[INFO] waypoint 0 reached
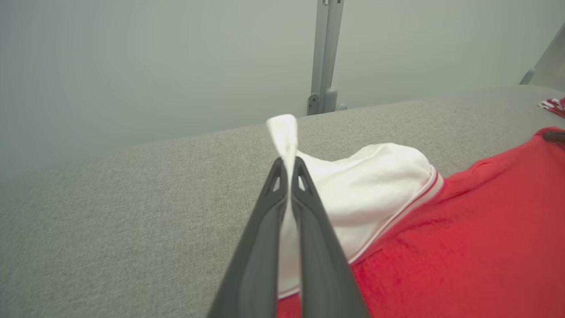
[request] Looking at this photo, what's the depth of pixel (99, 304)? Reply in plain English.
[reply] That's 139 mm.
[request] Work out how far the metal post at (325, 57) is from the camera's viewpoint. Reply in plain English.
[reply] About 583 mm.
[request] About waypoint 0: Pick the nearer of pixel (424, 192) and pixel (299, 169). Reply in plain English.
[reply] Closer: pixel (299, 169)
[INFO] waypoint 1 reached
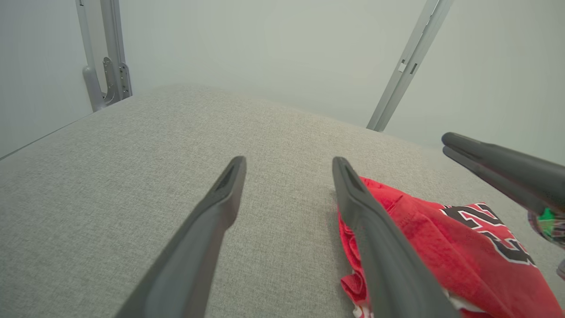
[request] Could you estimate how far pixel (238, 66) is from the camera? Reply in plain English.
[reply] About 756 mm from the camera.
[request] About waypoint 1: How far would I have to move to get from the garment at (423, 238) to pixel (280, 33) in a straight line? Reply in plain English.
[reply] Just about 690 mm.
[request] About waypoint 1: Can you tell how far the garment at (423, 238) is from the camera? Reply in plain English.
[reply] 187 mm from the camera.
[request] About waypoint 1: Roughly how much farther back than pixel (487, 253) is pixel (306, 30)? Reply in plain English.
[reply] Around 492 mm, I think.
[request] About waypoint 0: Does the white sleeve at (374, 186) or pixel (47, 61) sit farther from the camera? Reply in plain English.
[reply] Pixel (47, 61).
